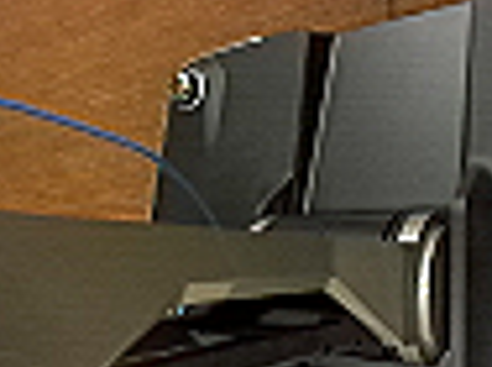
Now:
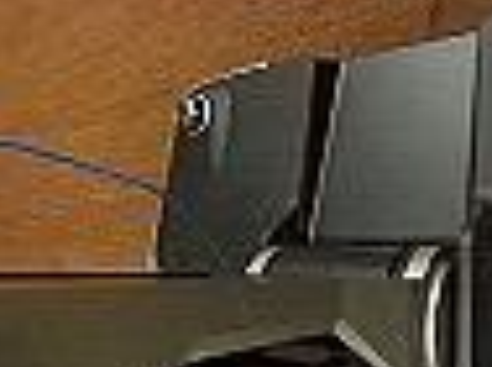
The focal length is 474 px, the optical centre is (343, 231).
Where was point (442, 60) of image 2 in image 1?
[439, 29]
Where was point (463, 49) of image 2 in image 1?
[459, 18]
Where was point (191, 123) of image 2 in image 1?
[185, 97]
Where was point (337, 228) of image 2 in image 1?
[332, 198]
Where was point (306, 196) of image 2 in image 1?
[300, 167]
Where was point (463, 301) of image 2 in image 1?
[457, 265]
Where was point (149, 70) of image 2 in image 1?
[144, 51]
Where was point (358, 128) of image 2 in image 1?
[353, 100]
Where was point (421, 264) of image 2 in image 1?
[416, 226]
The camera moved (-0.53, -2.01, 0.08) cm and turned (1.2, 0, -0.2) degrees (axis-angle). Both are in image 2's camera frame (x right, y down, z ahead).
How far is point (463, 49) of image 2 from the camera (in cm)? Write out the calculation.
Match in image 1: (459, 18)
Lens distortion: small
Corrected for the turn = (459, 18) rotated by (-1.2, 0, 0.2) degrees = (459, 30)
Disparity in y = 30 - 49 = -19 px
Pixels from centre = 30 - 231 = -201 px
Depth = (focal length * move down - pixels from centre * move ahead) / disparity = (474 * (-2.01) - (-201) * 0.08) / (-19) = (-952.74 - (-16.08)) / (-19) = -936.66 / (-19) = 49.3 cm
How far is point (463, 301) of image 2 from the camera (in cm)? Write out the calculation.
Match in image 1: (457, 265)
Lens distortion: small
Corrected for the turn = (457, 265) rotated by (-1.2, 0, 0.2) degrees = (457, 275)
Disparity in y = 275 - 301 = -26 px
Pixels from centre = 275 - 231 = 44 px
Depth = (focal length * move down - pixels from centre * move ahead) / disparity = (474 * (-2.01) - 44 * 0.08) / (-26) = (-952.74 - 3.52) / (-26) = -956.26 / (-26) = 36.8 cm
